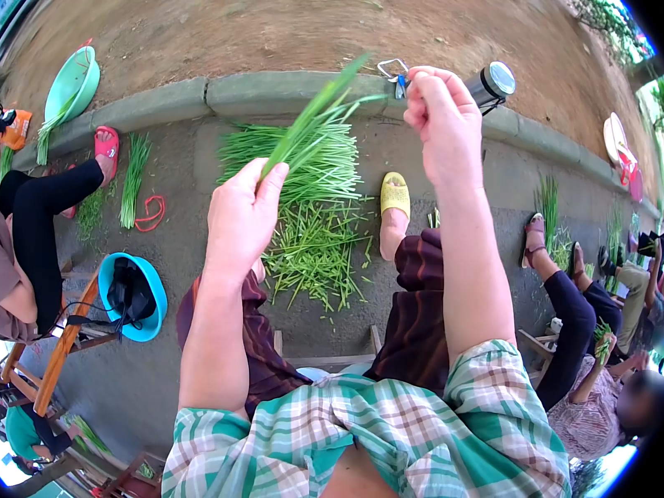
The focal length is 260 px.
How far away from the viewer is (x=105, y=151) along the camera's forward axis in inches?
22.86

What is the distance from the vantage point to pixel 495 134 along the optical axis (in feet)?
2.283

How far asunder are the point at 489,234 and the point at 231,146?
2.368 feet

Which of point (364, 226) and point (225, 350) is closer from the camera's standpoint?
point (225, 350)

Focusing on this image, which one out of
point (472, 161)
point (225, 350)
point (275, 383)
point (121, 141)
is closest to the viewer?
point (472, 161)

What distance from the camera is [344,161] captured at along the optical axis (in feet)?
2.355

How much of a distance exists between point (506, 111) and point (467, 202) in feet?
2.487

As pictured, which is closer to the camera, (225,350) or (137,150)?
(225,350)

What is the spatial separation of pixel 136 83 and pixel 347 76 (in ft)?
2.758

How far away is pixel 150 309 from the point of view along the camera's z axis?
0.728m

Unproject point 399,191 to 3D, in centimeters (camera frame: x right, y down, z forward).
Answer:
(20.3, -17.0, 73.2)

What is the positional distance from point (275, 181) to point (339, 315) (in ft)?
2.096

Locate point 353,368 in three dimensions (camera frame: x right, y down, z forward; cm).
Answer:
(4.7, 24.5, 48.2)

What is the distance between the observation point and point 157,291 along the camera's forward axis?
0.676m

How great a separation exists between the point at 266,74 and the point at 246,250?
0.581 meters

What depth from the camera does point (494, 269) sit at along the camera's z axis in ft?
0.766

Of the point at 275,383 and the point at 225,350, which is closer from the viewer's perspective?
the point at 225,350

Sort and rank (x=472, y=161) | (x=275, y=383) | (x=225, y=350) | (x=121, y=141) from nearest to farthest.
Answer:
(x=472, y=161) < (x=225, y=350) < (x=275, y=383) < (x=121, y=141)

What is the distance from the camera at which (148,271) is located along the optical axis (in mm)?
676

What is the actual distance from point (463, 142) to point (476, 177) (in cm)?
3.5

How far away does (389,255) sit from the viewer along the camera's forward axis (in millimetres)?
716

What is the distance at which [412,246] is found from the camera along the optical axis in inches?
20.23

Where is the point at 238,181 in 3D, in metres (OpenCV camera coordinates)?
(-0.088, -0.064, 0.226)
